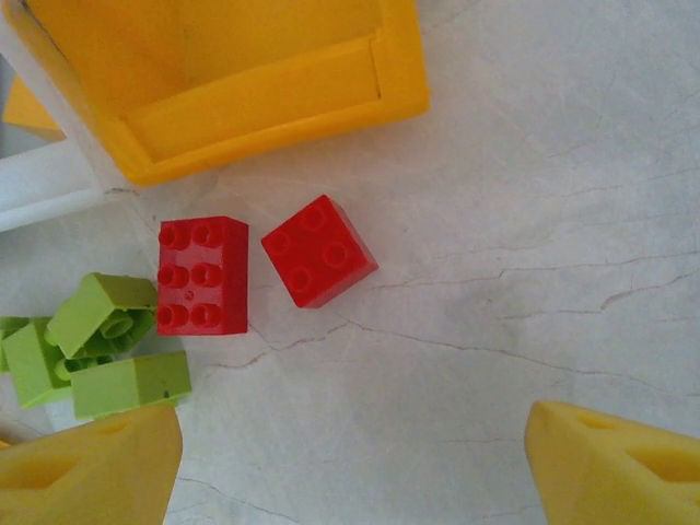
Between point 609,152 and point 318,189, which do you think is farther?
point 318,189

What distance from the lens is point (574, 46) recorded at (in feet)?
0.518

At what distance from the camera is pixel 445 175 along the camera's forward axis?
0.548 ft

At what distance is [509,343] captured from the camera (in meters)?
0.154

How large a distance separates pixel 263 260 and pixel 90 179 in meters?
0.075

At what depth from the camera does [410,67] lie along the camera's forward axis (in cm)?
13.3

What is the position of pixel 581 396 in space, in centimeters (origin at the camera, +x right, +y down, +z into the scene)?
(8.1, 4.5, 14.5)

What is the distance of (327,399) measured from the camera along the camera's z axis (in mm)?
171

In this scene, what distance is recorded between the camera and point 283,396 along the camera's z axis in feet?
0.580

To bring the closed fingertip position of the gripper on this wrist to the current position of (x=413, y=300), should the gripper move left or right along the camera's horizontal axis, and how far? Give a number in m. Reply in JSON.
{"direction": "right", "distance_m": 0.025}

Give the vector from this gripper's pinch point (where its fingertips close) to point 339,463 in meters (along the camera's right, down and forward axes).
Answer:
(-0.004, 0.043, 0.074)

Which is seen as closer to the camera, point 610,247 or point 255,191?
point 610,247

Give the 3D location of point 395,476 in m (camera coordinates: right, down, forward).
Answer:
(0.019, 0.080, 0.160)

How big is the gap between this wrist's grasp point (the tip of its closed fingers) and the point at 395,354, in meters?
0.075

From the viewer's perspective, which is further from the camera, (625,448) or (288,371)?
(288,371)

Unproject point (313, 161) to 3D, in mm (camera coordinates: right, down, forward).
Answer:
(-13, -44, 184)

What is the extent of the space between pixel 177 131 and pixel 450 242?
0.355 feet

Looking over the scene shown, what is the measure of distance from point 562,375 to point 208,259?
139 millimetres

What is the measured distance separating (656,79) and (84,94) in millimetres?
198

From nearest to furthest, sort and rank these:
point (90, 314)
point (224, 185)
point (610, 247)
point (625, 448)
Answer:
point (625, 448) < point (610, 247) < point (90, 314) < point (224, 185)

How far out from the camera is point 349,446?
167mm

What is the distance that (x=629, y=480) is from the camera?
61 mm

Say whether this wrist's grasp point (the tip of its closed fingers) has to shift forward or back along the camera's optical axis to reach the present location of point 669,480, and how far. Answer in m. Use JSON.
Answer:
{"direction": "back", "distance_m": 0.022}

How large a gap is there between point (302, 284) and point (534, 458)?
0.094 meters

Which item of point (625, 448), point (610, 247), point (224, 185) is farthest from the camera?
point (224, 185)

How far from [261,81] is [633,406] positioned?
0.537ft

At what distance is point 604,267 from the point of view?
0.484ft
